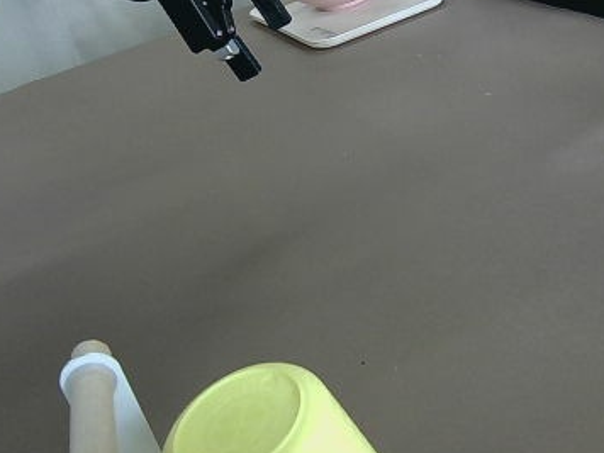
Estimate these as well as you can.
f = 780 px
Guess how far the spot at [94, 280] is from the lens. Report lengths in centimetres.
68.8 centimetres

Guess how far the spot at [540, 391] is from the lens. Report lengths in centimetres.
44.0 centimetres

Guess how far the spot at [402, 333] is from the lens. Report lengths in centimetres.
51.7 centimetres

